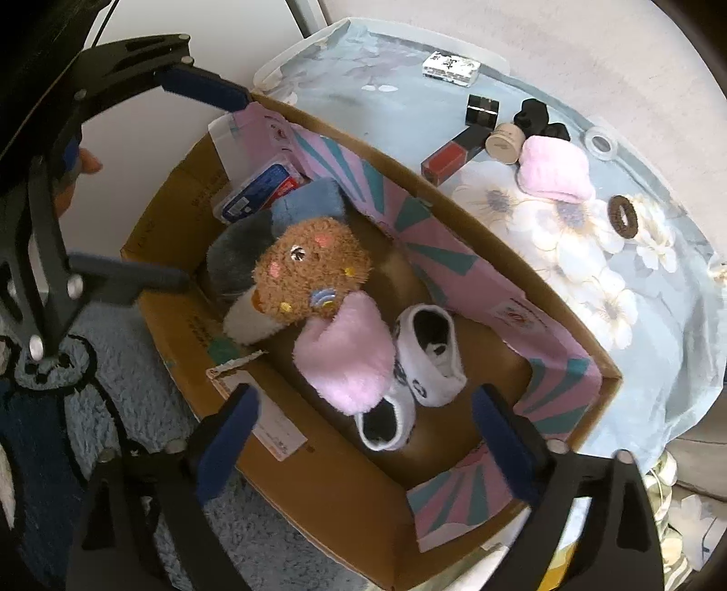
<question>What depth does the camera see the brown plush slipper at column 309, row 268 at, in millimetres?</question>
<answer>That's 164 mm.</answer>
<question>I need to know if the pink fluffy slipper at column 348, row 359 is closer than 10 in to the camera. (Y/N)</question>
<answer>Y</answer>
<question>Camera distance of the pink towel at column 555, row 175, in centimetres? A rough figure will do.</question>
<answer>Close to 18 cm.</answer>
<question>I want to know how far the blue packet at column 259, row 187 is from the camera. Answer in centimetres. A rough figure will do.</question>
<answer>Its depth is about 23 cm.</answer>
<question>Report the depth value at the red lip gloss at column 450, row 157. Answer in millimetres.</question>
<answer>It's about 220 mm away.</answer>
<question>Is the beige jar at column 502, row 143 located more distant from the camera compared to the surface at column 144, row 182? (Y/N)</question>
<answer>N</answer>
